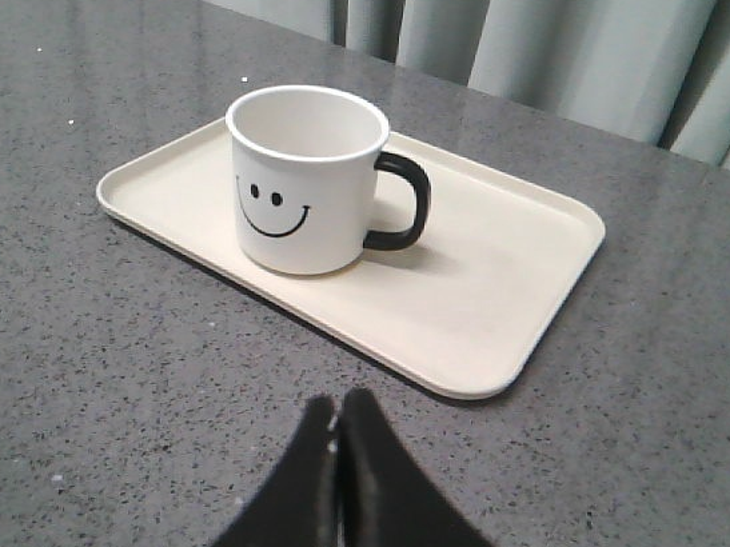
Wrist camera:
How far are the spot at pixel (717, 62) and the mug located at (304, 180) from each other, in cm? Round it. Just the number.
40

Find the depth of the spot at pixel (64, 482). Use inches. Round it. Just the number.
11

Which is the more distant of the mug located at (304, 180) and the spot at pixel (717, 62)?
spot at pixel (717, 62)

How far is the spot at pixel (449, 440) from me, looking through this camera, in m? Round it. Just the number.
0.33

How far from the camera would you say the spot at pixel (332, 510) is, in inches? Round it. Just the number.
3

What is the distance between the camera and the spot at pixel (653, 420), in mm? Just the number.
350

